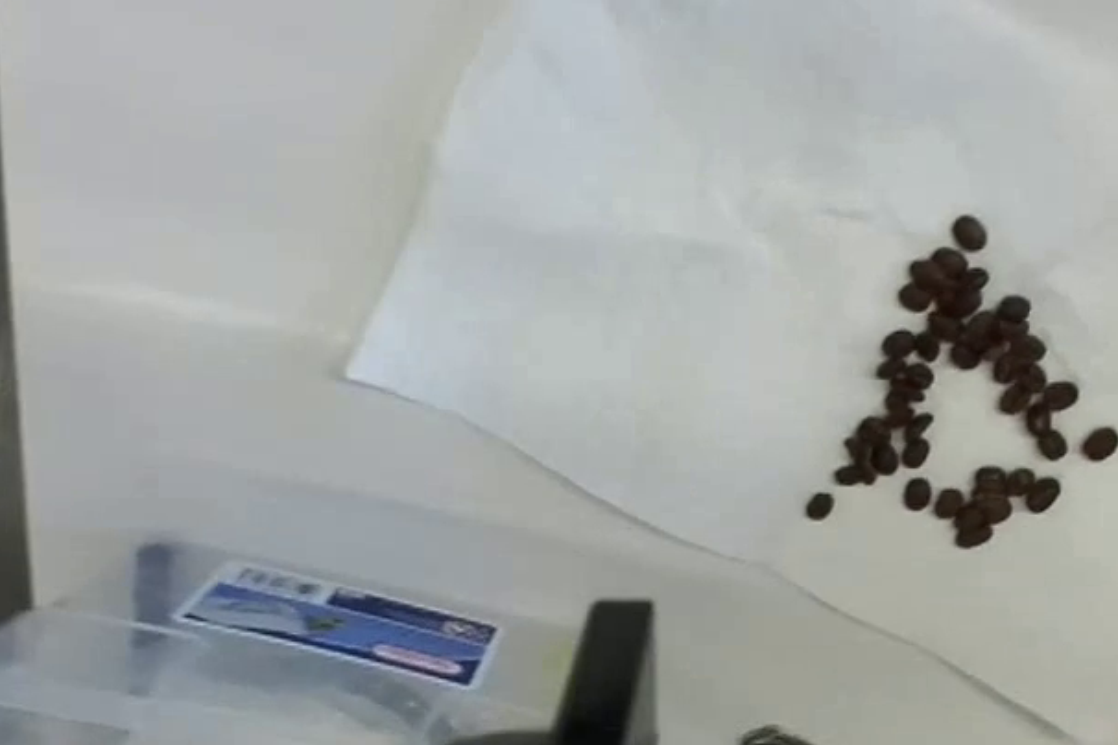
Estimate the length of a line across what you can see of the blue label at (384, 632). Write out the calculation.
Physical span ≈ 9.1 cm
Endpoints: (196, 588), (487, 656)
Span in pixels = √((487 − 196)² + (656 − 588)²) = 299 px
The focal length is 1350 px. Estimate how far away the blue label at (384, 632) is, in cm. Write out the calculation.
Depth = focal length × physical span ÷ span in pixels = 1350 × 9.1 ÷ 299 = 41.1 cm
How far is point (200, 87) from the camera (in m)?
0.367
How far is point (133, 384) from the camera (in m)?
0.412
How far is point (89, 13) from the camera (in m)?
0.358
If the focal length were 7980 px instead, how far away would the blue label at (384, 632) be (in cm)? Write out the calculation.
Depth = focal length × physical span ÷ span in pixels = 7980 × 9.1 ÷ 299 = 242.9 cm
